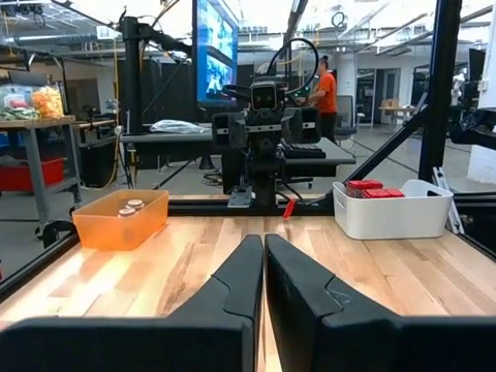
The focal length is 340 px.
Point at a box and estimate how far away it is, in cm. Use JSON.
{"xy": [109, 233], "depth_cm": 61.3}
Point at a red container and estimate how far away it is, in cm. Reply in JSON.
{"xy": [3, 179], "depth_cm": 311.9}
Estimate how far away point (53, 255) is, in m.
0.586
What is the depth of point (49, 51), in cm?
480.2
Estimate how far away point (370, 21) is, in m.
4.461
